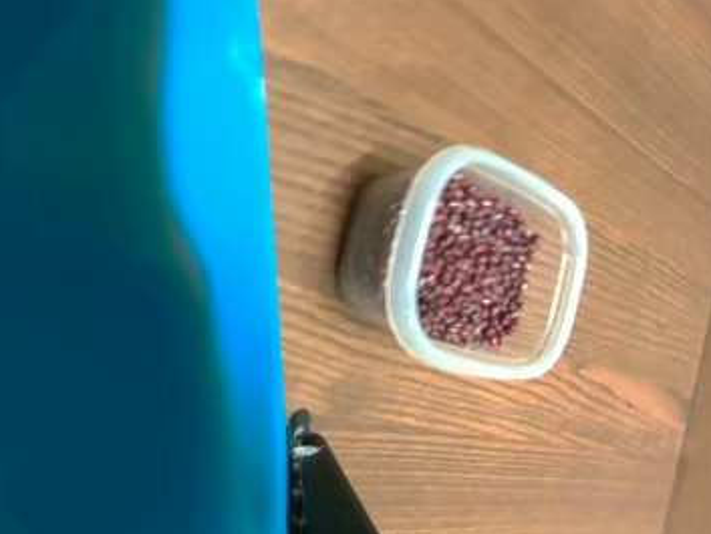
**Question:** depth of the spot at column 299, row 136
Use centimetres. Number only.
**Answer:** 35.8

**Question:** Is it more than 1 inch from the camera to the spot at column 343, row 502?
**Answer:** Yes.

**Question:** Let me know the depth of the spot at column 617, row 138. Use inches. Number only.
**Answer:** 23.3

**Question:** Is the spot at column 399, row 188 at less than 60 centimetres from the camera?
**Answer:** Yes.

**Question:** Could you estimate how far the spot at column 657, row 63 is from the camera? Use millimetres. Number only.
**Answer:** 624

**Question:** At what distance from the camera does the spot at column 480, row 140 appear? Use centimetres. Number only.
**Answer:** 46.5

